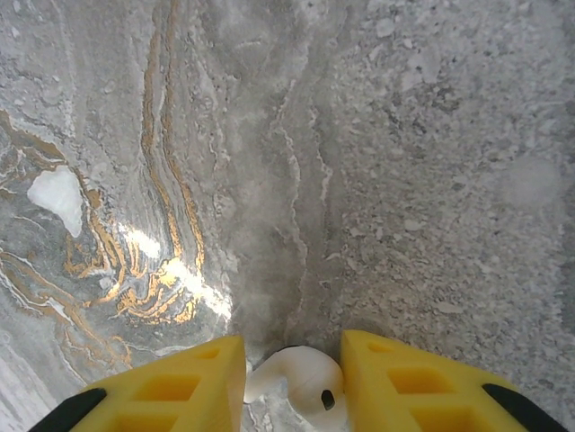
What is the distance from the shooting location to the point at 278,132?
88mm

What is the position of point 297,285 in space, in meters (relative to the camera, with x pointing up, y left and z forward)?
(-0.019, -0.002, 0.094)

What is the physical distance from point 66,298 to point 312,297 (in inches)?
3.17

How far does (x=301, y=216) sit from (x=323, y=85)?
33 millimetres

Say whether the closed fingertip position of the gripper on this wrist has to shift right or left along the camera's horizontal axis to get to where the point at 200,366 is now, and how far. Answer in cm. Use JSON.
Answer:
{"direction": "left", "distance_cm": 1.9}

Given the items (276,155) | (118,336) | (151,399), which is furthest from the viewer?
(118,336)

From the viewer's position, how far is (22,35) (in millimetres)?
99

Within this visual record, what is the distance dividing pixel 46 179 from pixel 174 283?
0.167 feet

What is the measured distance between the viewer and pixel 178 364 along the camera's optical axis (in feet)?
0.240

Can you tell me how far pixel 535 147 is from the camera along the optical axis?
76 mm

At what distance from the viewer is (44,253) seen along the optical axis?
11.1cm

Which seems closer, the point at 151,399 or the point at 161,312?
the point at 151,399

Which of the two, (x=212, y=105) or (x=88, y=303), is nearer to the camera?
(x=212, y=105)

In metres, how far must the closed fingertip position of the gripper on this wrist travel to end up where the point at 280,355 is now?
0.004

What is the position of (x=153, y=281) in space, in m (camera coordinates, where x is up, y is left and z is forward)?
(-0.019, 0.040, 0.104)

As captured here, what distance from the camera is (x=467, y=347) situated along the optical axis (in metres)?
0.087

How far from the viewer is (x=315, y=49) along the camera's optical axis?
0.271ft

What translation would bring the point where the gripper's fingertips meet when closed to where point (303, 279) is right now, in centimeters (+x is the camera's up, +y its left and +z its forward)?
(1.9, -0.3, 0.0)

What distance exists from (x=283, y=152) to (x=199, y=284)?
0.045 m

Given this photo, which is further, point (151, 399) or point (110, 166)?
point (110, 166)

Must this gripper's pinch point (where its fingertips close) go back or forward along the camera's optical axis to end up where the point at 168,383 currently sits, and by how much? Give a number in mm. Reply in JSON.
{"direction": "back", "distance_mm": 22}

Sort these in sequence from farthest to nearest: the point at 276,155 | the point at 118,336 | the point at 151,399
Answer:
1. the point at 118,336
2. the point at 276,155
3. the point at 151,399

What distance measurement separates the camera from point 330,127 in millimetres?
85

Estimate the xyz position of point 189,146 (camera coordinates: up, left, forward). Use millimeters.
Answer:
(19, 27, 94)

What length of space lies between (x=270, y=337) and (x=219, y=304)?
0.057 ft

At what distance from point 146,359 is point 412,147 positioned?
100 millimetres

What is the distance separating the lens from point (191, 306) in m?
0.103
